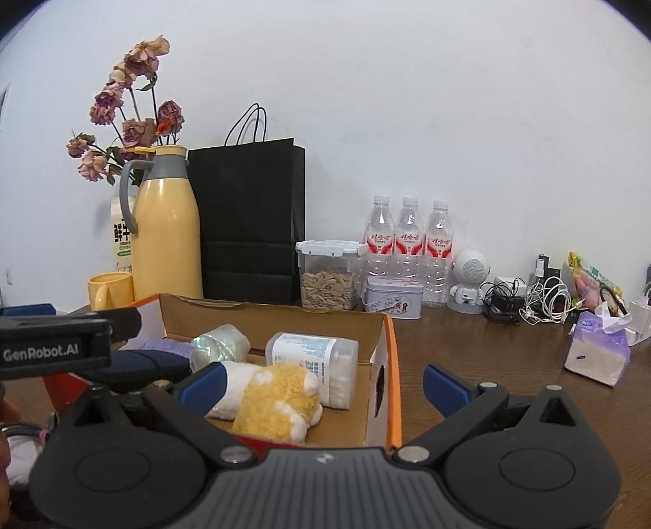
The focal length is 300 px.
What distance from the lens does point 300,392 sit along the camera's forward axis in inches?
8.75

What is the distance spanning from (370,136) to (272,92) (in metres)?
0.26

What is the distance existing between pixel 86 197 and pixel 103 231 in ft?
0.51

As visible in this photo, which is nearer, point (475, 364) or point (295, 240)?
point (475, 364)

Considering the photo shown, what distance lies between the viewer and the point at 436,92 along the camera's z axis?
0.54 m

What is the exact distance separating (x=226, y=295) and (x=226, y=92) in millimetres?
502

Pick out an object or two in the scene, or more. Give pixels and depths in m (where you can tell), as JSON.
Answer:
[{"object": "clear canister", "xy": [313, 362]}, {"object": "table", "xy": [488, 366], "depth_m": 0.364}, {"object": "plush toy", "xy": [276, 397], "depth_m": 0.208}]

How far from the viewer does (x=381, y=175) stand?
60.9 centimetres

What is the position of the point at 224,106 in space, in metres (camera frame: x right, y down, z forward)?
(-0.249, -0.458, 0.607)

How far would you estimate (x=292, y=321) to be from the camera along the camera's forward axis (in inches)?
14.48

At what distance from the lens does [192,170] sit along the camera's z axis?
0.56 m

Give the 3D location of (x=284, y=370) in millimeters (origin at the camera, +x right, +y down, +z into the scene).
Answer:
(-35, 62, 239)

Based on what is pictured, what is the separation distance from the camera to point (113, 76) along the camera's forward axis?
1.274 feet

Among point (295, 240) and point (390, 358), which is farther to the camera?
point (295, 240)

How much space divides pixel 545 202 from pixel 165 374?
79.9 centimetres

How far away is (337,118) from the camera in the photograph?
0.59 meters

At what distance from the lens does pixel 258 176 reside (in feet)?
1.76

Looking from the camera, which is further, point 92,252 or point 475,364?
point 92,252
